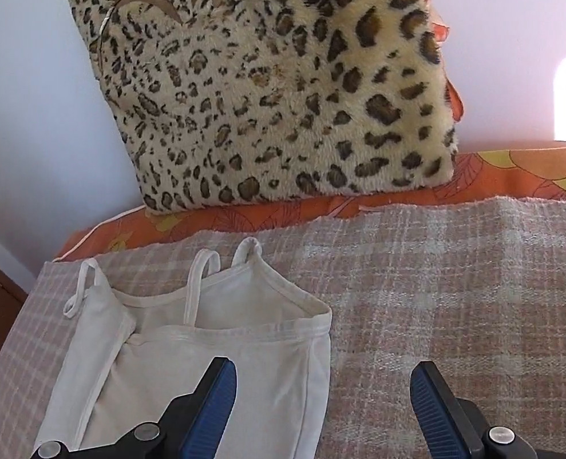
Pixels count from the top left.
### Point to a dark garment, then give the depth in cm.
I can't spot any dark garment.

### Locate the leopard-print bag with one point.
column 271, row 64

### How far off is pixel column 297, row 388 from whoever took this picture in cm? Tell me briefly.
The camera is 18.0 centimetres from pixel column 297, row 388.

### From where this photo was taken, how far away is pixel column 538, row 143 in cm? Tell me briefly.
28.8 centimetres from the camera.

